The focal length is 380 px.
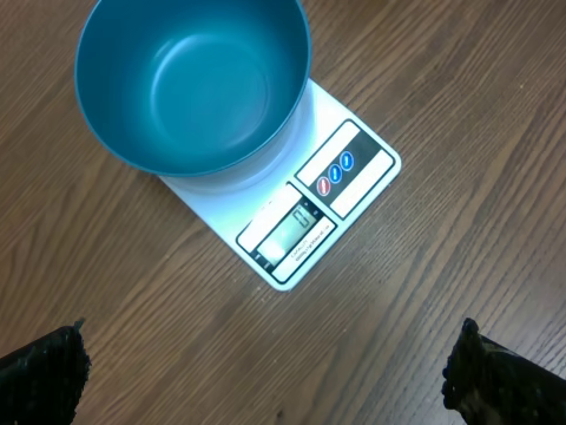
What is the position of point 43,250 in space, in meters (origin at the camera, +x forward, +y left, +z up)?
(0.358, 0.229, -0.037)

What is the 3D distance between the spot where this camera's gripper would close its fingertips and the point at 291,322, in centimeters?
23.8

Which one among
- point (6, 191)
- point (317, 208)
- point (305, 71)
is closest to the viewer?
point (305, 71)

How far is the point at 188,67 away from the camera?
33.0cm

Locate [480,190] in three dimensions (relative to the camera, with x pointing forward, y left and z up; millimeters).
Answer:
(327, -167, 18)

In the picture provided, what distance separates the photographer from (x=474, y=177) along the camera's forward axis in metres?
0.33

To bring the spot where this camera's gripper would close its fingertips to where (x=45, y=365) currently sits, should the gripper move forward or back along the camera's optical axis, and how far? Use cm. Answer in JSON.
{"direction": "back", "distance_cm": 1.7}

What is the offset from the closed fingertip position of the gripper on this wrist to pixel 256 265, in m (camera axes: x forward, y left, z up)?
(0.223, 0.019, -0.010)

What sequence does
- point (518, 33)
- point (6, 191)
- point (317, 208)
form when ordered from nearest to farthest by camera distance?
point (317, 208) < point (518, 33) < point (6, 191)

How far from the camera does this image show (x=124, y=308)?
13.43 inches

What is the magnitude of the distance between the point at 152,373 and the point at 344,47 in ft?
1.12

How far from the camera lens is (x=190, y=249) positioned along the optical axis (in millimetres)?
343

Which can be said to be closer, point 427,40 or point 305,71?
point 305,71

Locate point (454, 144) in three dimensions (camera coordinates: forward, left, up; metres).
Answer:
(0.334, -0.148, 0.059)

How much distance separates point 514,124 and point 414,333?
0.649ft

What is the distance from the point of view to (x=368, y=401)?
1.018 feet

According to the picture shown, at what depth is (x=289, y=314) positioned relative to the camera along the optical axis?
1.071 feet

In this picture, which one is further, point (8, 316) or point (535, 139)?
point (8, 316)

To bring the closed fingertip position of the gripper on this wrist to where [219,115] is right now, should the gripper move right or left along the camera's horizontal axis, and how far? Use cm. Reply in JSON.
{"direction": "left", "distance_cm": 5.0}

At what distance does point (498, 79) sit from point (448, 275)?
0.584ft

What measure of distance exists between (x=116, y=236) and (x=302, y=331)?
0.19 metres

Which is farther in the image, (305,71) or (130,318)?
(130,318)

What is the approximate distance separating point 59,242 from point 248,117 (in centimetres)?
21.6

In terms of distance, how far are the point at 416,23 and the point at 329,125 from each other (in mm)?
135

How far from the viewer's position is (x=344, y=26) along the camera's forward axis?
36.2 cm

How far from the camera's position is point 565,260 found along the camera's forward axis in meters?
0.31

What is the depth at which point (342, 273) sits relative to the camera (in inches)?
12.90
